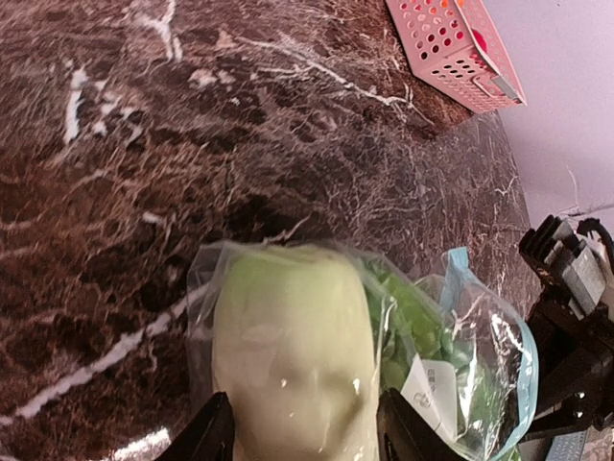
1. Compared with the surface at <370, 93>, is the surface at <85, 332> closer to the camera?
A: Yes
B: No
A
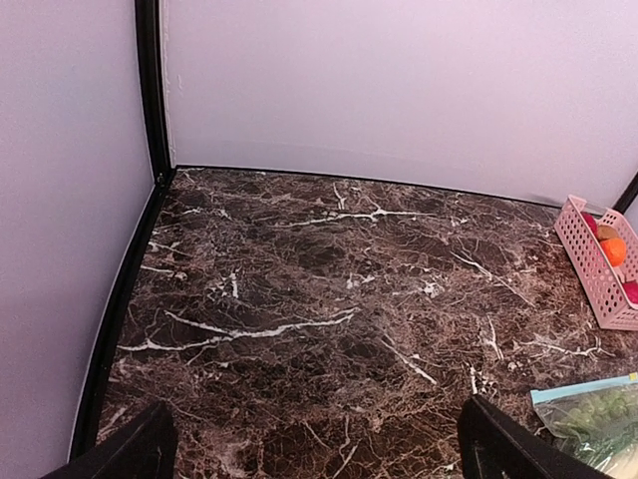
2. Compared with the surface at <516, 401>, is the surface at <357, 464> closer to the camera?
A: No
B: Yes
B
